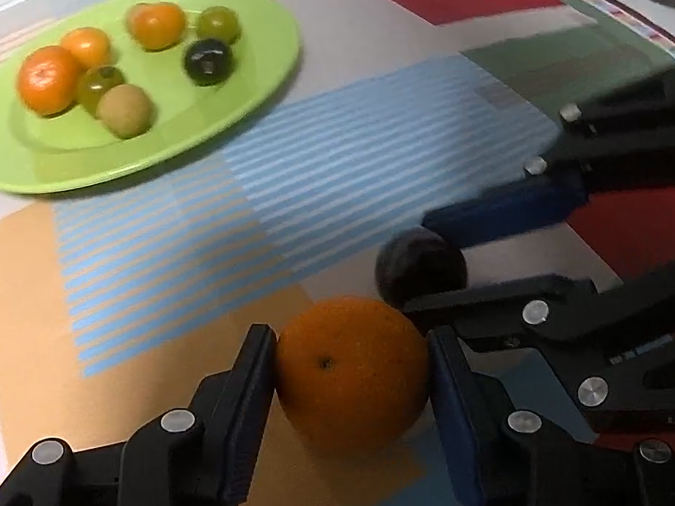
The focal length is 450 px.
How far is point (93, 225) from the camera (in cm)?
17.3
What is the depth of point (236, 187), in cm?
18.9
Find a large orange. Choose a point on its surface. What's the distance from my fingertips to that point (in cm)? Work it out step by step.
Where the fingertips would meet: pixel (349, 339), depth ≈ 13.1 cm
Large orange: pixel (352, 374), depth ≈ 9.8 cm
Forward = object depth − fingertip depth = 9.8 − 13.1 = -3.3 cm
Right of the fingertips ≈ 0.1 cm
Down from the fingertips ≈ 0.0 cm
Straight-line distance = √(forward² + right² + down²) = √((-3.3)² + 0.1² + 0.0²) = 3.3 cm
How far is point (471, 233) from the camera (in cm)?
15.1
